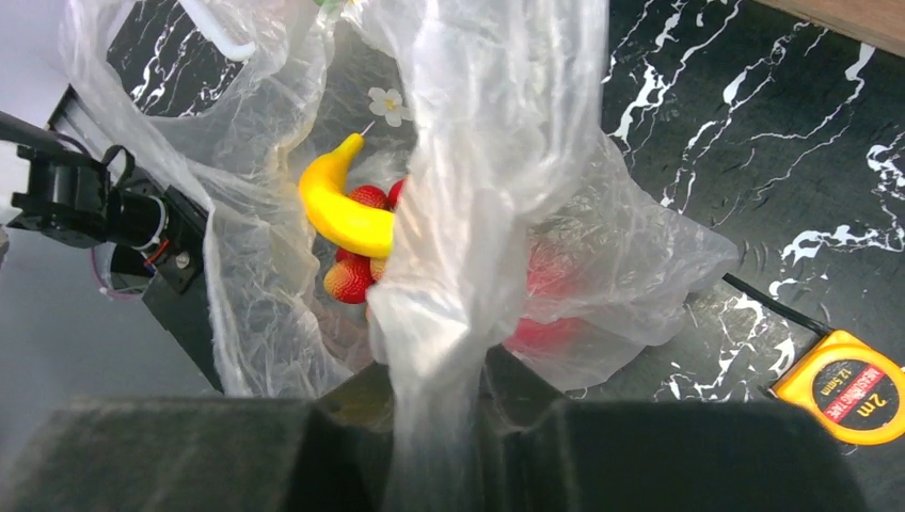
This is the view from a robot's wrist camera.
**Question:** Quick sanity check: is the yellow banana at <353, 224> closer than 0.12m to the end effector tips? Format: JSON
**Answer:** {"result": false}

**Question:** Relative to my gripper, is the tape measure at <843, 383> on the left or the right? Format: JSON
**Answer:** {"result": "right"}

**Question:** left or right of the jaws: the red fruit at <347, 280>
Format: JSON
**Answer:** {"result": "left"}

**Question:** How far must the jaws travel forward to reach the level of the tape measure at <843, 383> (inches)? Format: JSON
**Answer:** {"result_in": 1.3}

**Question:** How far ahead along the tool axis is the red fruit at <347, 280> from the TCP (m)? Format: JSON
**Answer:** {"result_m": 0.134}

